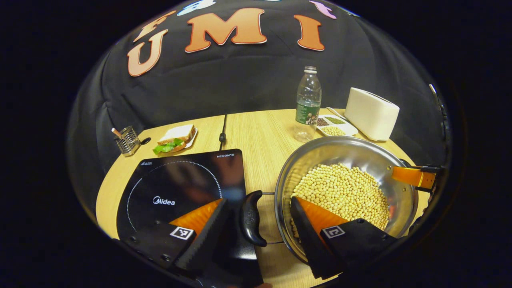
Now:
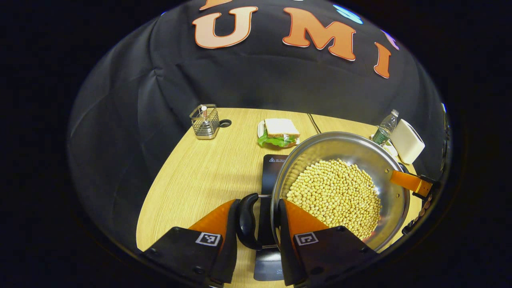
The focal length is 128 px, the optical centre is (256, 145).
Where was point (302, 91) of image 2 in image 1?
[215, 93]
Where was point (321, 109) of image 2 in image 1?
[245, 105]
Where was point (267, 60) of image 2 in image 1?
[177, 73]
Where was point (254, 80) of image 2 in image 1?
[171, 95]
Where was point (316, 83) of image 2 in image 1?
[227, 79]
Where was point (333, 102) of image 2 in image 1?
[256, 95]
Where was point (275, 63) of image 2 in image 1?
[184, 74]
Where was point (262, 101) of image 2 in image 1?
[183, 114]
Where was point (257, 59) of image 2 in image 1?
[170, 75]
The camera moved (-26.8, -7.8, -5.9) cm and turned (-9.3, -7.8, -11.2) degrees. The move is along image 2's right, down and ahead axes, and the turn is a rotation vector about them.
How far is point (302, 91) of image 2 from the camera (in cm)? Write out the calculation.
Match in image 1: (215, 93)
Lens distortion: too large to triangulate
Depth ≈ 52.7 cm
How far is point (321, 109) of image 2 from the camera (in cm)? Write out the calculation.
Match in image 1: (245, 105)
Lens distortion: too large to triangulate
Depth ≈ 58.4 cm
